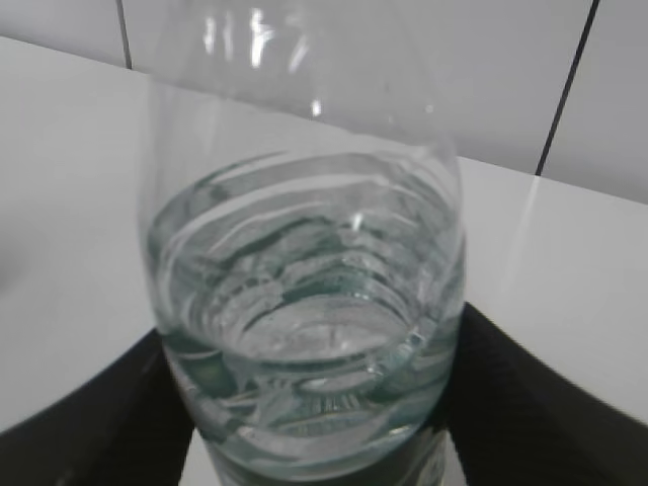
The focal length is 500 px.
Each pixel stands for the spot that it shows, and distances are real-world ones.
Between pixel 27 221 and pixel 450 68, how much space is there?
0.303 meters

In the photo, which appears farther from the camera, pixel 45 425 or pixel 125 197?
pixel 125 197

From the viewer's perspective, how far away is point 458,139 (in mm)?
397

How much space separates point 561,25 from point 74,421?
35.2cm

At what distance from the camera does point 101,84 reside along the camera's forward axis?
471 mm

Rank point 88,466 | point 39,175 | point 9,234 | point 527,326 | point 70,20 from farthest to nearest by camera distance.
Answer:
1. point 70,20
2. point 39,175
3. point 9,234
4. point 527,326
5. point 88,466

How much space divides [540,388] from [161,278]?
0.207 m

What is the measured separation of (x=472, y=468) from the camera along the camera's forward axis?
0.098 m

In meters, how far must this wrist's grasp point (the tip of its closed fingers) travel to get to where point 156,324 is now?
0.146

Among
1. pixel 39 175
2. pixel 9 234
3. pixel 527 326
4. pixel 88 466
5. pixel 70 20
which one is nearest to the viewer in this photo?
pixel 88 466

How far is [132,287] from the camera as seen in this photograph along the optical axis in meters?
0.261

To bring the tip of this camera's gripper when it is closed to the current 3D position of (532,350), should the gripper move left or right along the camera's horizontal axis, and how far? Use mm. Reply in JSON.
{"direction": "right", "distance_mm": 100}

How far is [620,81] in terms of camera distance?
32.6cm

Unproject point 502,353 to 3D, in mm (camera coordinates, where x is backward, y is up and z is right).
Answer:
(-91, -23, 32)

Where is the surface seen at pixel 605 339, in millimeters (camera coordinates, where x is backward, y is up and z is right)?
(-248, -57, 138)

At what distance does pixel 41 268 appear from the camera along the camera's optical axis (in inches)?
10.59

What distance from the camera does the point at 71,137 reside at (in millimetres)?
388

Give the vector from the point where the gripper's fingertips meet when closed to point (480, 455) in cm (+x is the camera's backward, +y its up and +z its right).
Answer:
(2.8, -1.8, 3.0)

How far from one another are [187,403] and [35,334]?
0.169 m

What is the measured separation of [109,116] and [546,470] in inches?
16.83

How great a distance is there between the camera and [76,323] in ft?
0.788

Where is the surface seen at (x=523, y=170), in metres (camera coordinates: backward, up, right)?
(-0.386, 0.042, 0.153)

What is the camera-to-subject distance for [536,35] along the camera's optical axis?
33.4 centimetres

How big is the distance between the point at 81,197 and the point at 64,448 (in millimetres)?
290

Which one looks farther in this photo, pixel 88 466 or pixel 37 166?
pixel 37 166

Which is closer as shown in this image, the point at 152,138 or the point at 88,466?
the point at 88,466

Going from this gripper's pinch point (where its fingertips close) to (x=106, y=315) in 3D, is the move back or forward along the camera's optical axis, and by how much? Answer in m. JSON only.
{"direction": "forward", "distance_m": 0.124}
